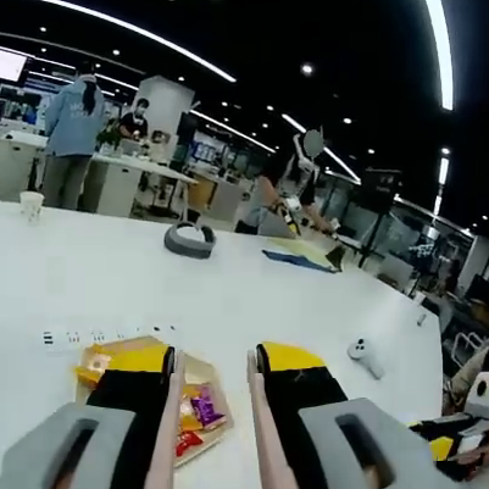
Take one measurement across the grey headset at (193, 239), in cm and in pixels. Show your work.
Actual size: about 16.2 cm
Endpoints: (164, 234), (213, 244)
Apparent size = sqrt((213 - 164)^2 + (244 - 234)^2) = 50 px
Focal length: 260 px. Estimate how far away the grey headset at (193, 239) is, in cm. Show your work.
Distance from the camera = focal length * actual size / apparent size = 260 * 16.2 / 50 = 84.2 cm
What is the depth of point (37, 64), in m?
3.88
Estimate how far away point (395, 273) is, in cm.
390.2
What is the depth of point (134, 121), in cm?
367.5
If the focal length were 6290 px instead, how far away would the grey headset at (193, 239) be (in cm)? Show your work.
Distance from the camera = focal length * actual size / apparent size = 6290 * 16.2 / 50 = 2038.0 cm
